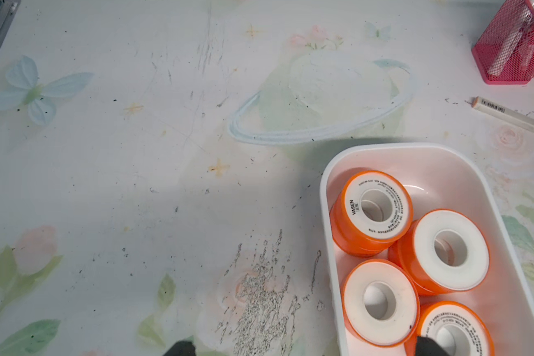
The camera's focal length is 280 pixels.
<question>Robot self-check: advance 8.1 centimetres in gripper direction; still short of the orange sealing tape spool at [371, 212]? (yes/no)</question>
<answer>yes</answer>
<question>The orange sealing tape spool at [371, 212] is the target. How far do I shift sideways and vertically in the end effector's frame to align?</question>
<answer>right 0.070 metres, down 0.063 metres</answer>
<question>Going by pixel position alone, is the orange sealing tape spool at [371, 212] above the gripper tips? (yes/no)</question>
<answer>yes</answer>
